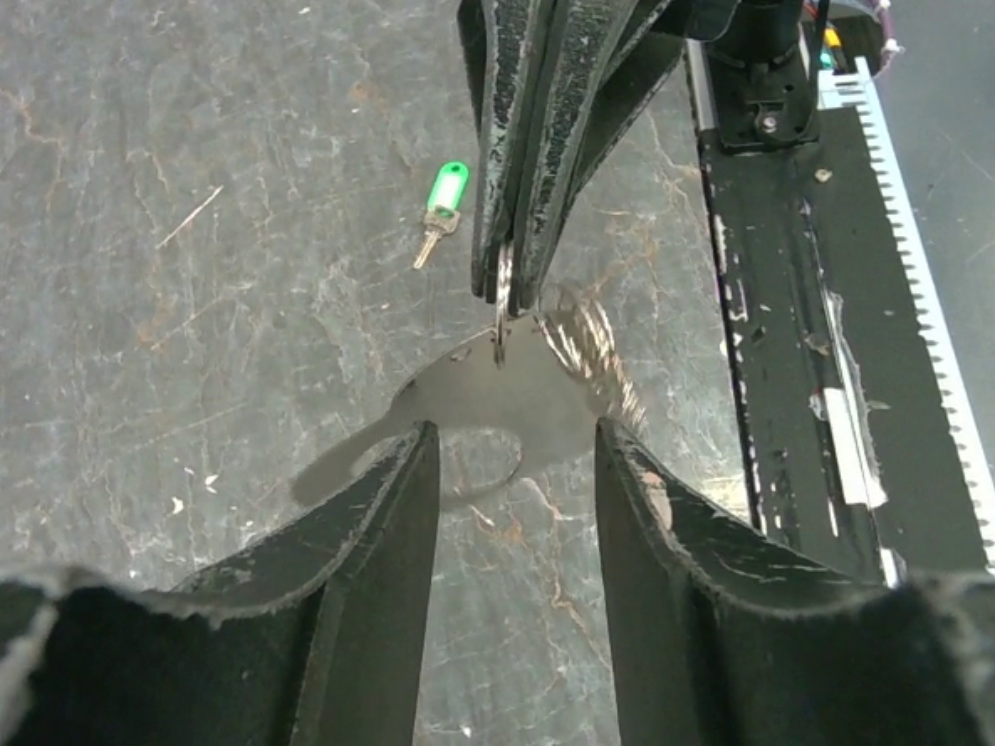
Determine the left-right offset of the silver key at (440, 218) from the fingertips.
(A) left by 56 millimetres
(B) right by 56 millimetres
(A) left by 56 millimetres
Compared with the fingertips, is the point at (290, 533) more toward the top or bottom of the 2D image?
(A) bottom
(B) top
(A) bottom
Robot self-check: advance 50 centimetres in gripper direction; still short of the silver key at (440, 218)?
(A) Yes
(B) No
(B) No
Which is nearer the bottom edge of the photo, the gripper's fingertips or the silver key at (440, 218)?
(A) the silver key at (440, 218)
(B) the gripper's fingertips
(B) the gripper's fingertips
